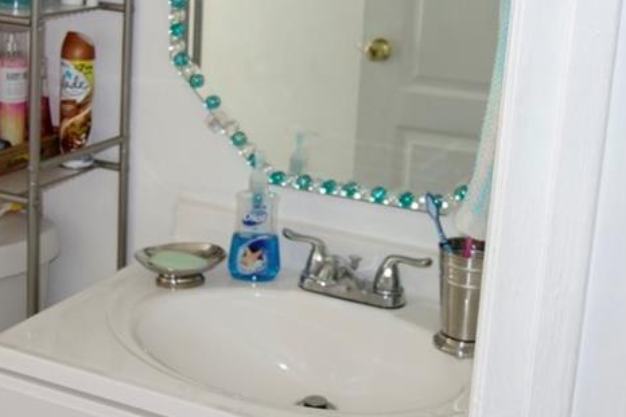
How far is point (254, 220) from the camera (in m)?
1.513
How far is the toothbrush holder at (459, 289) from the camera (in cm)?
133.5
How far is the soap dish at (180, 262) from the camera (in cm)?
151.7
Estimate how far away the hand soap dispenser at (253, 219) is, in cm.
153.8
